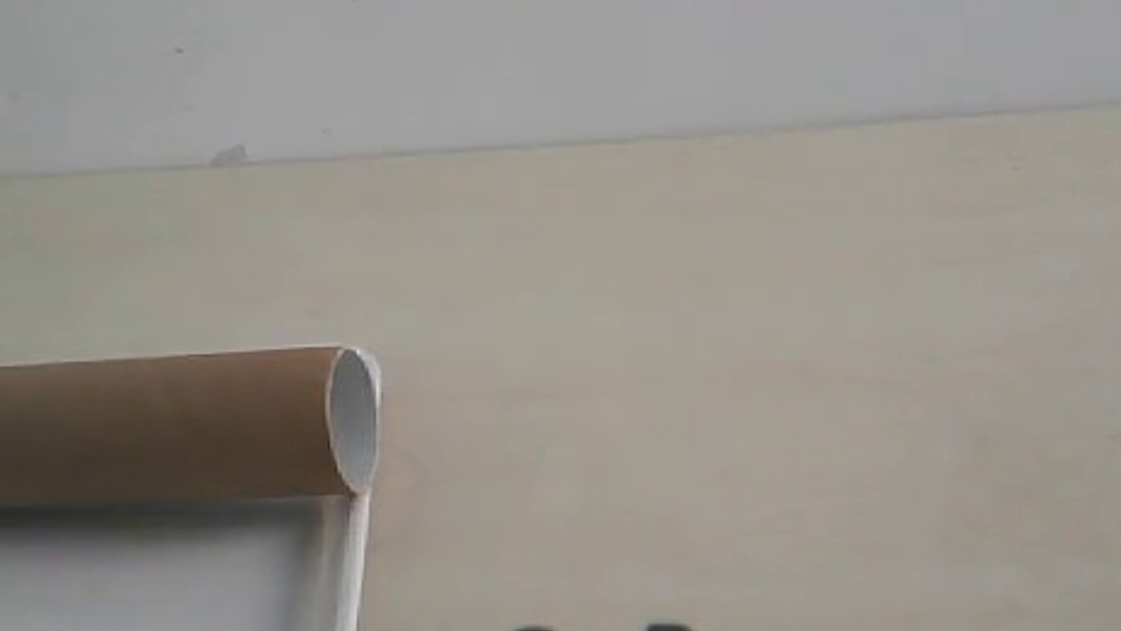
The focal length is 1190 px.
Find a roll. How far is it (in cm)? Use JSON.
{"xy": [243, 425], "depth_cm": 36.6}
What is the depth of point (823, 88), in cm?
62.8
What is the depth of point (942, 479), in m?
0.389
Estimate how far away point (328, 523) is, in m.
0.395
